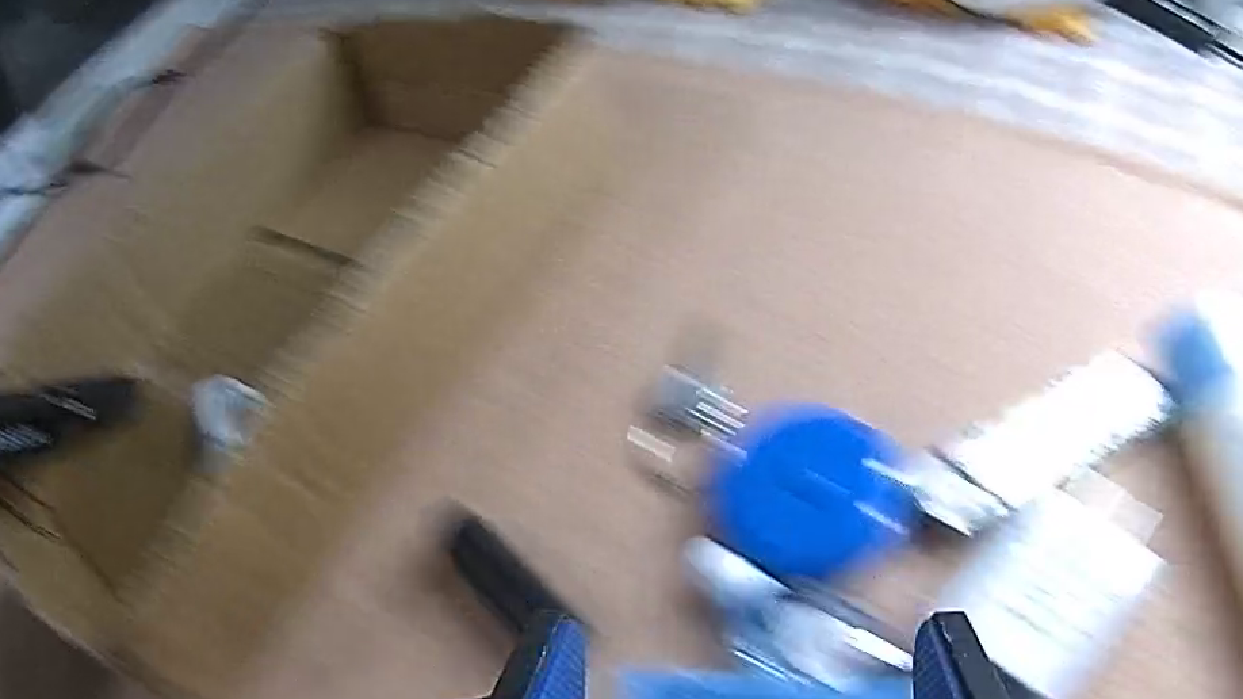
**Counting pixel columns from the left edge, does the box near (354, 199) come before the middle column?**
Yes

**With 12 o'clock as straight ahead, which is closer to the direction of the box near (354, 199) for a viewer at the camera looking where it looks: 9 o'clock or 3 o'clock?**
9 o'clock

